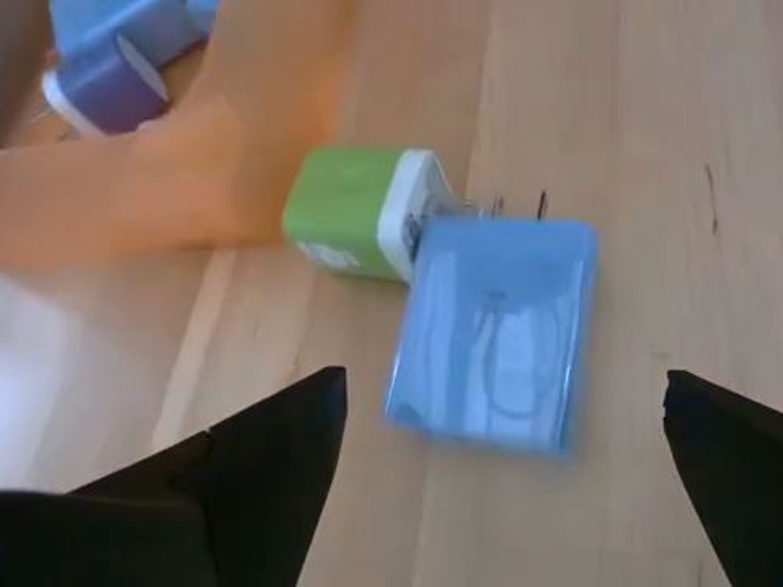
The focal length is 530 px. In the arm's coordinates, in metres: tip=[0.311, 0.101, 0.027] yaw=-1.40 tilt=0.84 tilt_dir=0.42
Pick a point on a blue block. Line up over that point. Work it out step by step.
Blue block: at (495, 333)
Spot straight below the gripper: (510, 401)
Offset right in the picture ≈ -0.002 m
Offset up in the picture ≈ 0.017 m
Picture right, in the arm's axes = (cos(yaw), sin(yaw)) = (cos(-1.40), sin(-1.40)) = (0.170, -0.985)
Picture up, in the arm's axes = (-sin(yaw), cos(yaw)) = (0.985, 0.170)
Move = offset right × picture right + offset up × picture up = -0.002 × (0.170, -0.985) + 0.017 × (0.985, 0.170) = (0.016, 0.005) m
Goal = tip + move = (0.311, 0.101) + (0.016, 0.005) = (0.327, 0.106) m
Distance to move = √(0.016² + 0.005²) = 0.017 m
Lined up already (within 0.02 m)? 0.017 < 0.02, so yes
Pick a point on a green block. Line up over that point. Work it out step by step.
Green block: at (354, 212)
Spot straight below the gripper: (510, 401)
Offset right in the picture ≈ -0.038 m
Offset up in the picture ≈ 0.053 m
Picture right, in the arm's axes = (cos(yaw), sin(yaw)) = (cos(-1.40), sin(-1.40)) = (0.170, -0.985)
Picture up, in the arm's axes = (-sin(yaw), cos(yaw)) = (0.985, 0.170)
Move = offset right × picture right + offset up × picture up = -0.038 × (0.170, -0.985) + 0.053 × (0.985, 0.170) = (0.046, 0.046) m
Goal = tip + move = (0.311, 0.101) + (0.046, 0.046) = (0.357, 0.147) m
Distance to move = √(0.046² + 0.046²) = 0.065 m
Lined up already (within 0.02 m)? 0.065 ≥ 0.02, so no
